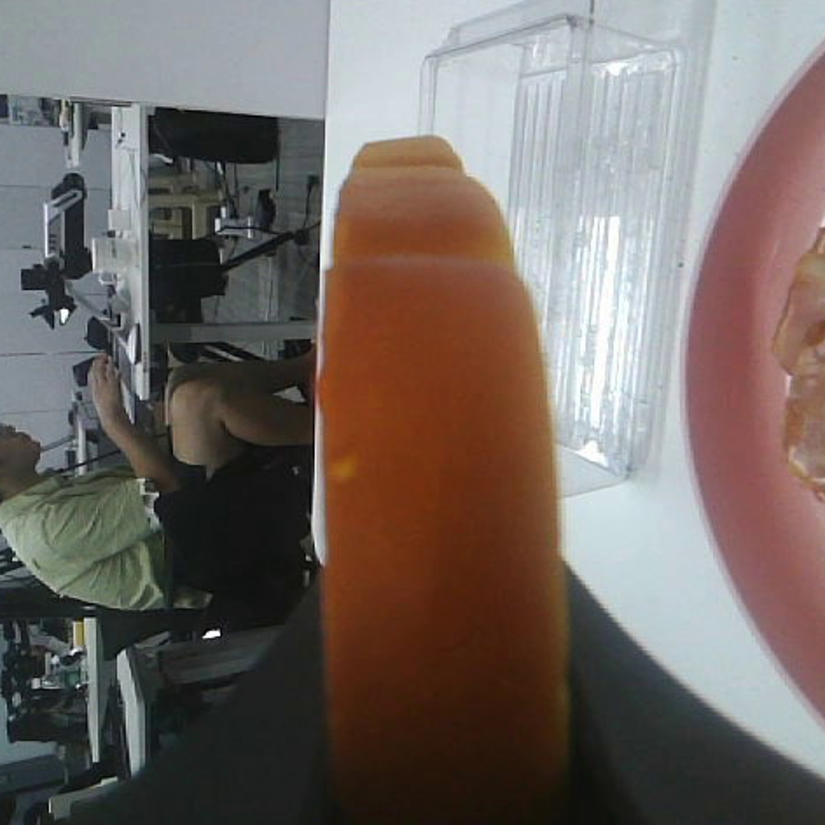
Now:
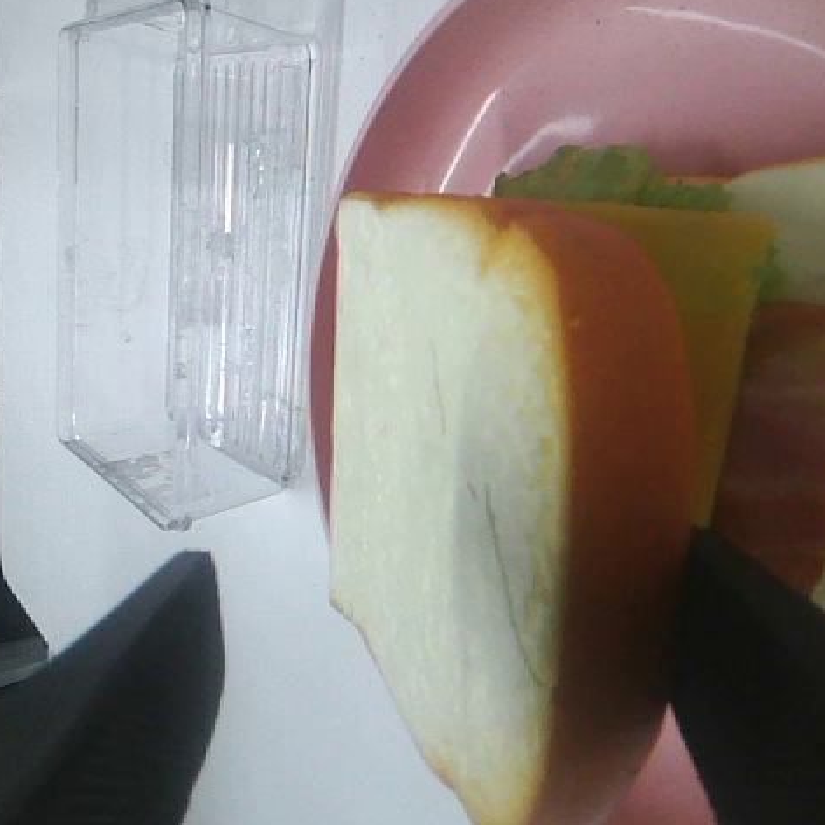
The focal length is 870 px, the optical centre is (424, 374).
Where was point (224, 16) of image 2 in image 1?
[599, 30]
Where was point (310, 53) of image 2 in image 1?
[674, 58]
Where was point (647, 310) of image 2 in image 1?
out of view
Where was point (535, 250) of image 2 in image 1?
out of view
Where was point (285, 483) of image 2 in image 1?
[627, 474]
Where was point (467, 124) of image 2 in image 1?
out of view
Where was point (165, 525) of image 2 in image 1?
hidden
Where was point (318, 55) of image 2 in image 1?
[683, 58]
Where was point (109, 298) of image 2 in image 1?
hidden
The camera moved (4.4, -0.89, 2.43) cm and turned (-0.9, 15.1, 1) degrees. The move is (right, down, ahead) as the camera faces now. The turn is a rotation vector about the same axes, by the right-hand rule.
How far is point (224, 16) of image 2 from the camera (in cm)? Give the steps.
Same point in image 1: (599, 30)
Lens distortion: small
With the camera's turn undone = (599, 30) rotated by (0.9, -15.1, -1) degrees = (362, 19)
Disparity in x = 362 - 224 = 138 px
Pixels from centre = 362 - 424 = -62 px
Depth = (focal length × move right - pixels from centre × move ahead) / disparity = (870 × 4.4 - (-62) × 2.43) / 138 = (3828 - (-150.66)) / 138 = 3978.66 / 138 = 28.8 cm
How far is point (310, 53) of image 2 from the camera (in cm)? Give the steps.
Same point in image 1: (674, 58)
Lens distortion: small
With the camera's turn undone = (674, 58) rotated by (0.9, -15.1, -1) degrees = (433, 53)
Disparity in x = 433 - 310 = 123 px
Pixels from centre = 433 - 424 = 9 px
Depth = (focal length × move right - pixels from centre × move ahead) / disparity = (870 × 4.4 - 9 × 2.43) / 123 = (3828 - 21.87) / 123 = 3806.13 / 123 = 30.9 cm
